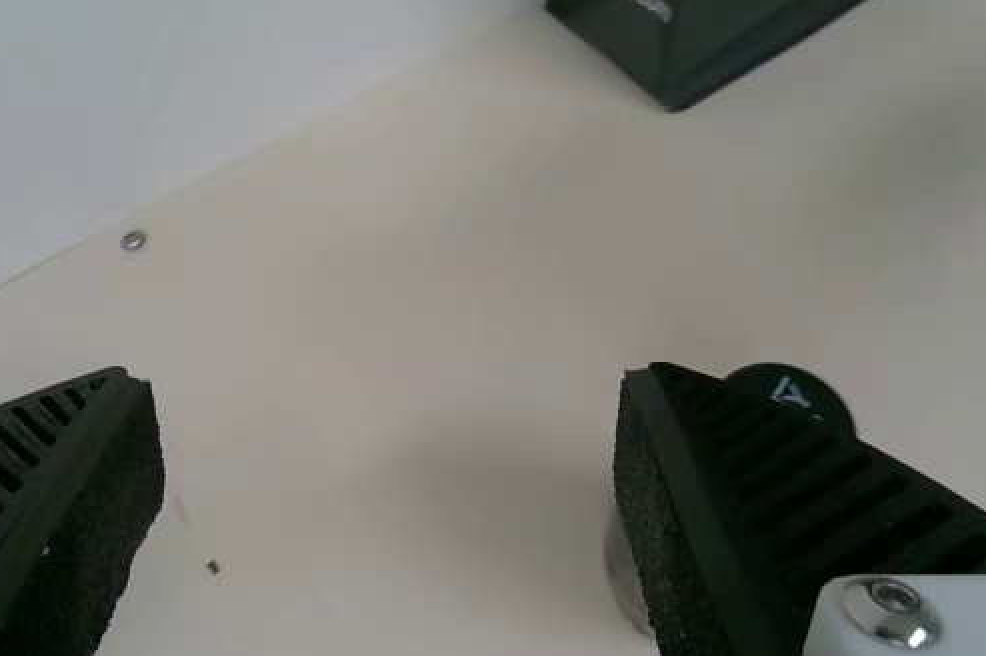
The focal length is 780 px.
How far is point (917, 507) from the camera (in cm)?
8.4
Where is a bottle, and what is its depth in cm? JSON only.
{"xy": [621, 577], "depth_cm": 34.7}
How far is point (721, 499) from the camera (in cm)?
8.9
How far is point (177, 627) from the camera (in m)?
0.353
